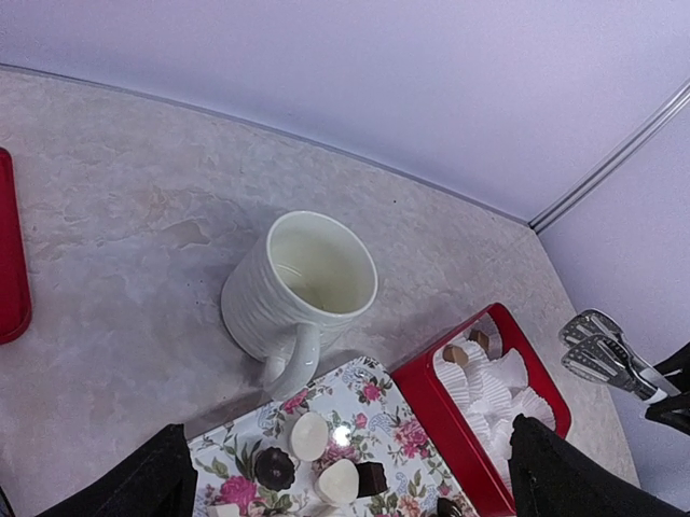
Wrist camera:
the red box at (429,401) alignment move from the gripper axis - 7.0cm right; 15.4cm down.
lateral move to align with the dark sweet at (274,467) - 4.7cm left.
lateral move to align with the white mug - 3.4cm left.
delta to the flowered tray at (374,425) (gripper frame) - 2.4cm right; 17.2cm down; 14.6cm forward.
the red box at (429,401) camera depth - 30.2cm.
